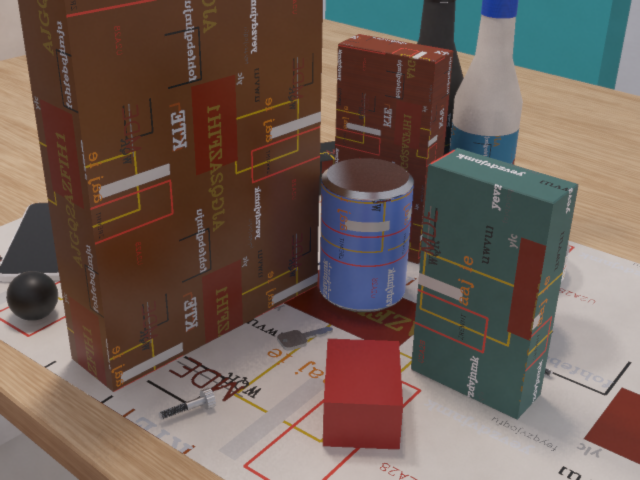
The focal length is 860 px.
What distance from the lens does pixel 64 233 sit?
0.58 m

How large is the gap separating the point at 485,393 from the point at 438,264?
10.0 centimetres

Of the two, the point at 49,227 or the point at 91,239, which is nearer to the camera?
the point at 91,239

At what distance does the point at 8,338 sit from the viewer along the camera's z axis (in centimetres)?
67.0

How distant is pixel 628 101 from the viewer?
1182 mm

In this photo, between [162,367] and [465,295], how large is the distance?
232 mm

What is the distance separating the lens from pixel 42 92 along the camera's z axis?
0.54m

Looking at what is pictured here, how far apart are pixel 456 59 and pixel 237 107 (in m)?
0.27

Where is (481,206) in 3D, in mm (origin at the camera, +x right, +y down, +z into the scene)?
(103, -21, 548)

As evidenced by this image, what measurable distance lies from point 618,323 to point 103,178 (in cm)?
42.8

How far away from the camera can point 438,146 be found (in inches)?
29.36

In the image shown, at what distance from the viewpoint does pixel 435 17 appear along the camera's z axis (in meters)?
0.77

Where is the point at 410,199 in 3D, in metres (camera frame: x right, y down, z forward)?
(0.072, -0.032, 0.681)

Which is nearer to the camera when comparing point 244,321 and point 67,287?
point 67,287

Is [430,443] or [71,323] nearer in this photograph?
[430,443]

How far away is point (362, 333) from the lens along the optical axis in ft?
2.25

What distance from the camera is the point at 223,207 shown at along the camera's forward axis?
62.8cm

